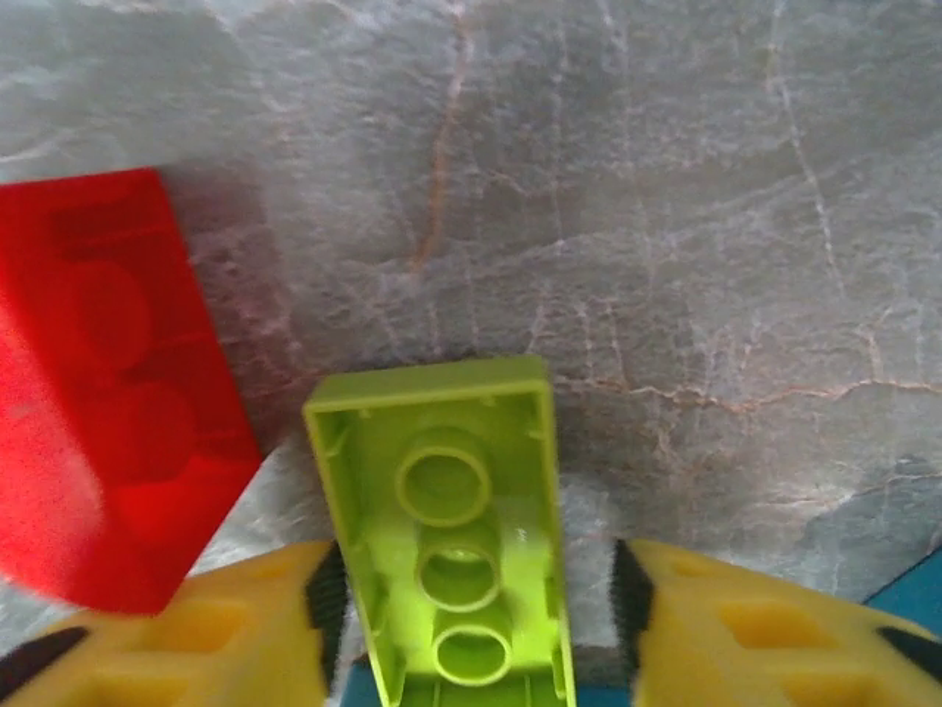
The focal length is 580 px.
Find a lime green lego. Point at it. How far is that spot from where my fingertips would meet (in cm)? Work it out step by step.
Where the fingertips would meet: at (479, 565), depth ~ 9.3 cm
Lime green lego: at (436, 455), depth ~ 8.2 cm
Forward = object depth - fingertip depth = 8.2 - 9.3 = -1.1 cm
Right of the fingertips ~ -0.6 cm
Down from the fingertips ~ -2.0 cm
Total distance = sqrt(forward**2 + right**2 + down**2) = sqrt((-1.1)**2 + (-0.6)**2 + (-2.0)**2) = 2.4 cm
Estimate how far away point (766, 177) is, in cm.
7.6
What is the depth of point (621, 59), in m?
0.071
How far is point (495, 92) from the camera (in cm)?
7.3
